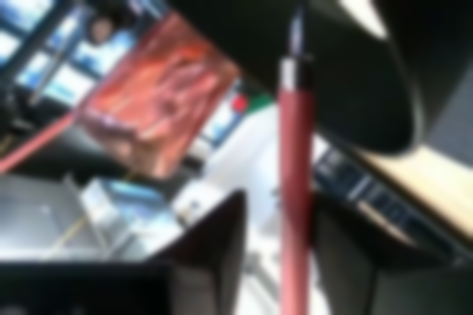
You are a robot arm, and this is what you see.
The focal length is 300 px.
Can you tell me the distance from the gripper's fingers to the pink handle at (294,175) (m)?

0.019 m.

